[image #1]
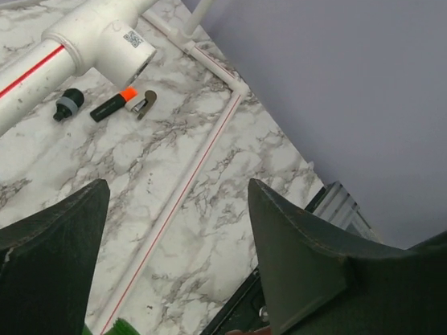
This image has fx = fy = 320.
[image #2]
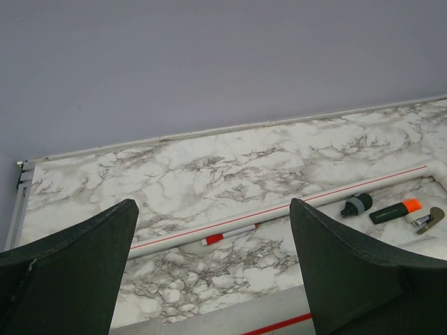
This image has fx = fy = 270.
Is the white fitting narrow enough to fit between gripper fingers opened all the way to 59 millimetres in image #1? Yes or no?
yes
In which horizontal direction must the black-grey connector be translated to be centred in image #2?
left
